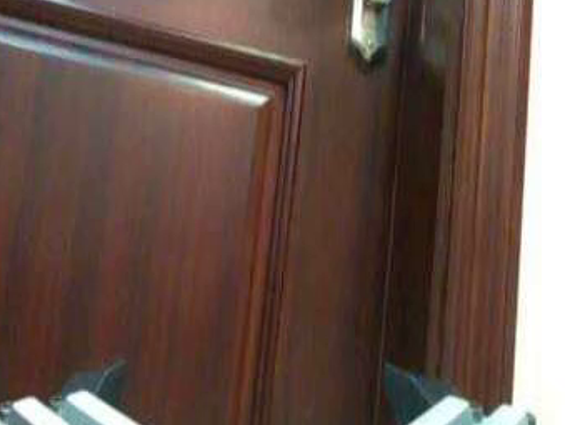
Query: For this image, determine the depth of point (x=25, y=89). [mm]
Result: Maybe 535 millimetres.
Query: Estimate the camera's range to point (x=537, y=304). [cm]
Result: The camera is 55 centimetres from point (x=537, y=304).
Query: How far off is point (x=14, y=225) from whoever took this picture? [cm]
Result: Estimated at 52 centimetres.
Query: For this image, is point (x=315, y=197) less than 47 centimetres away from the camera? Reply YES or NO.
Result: NO.
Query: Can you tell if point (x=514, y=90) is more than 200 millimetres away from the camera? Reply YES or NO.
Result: YES.
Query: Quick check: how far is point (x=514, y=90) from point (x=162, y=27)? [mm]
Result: 358 millimetres
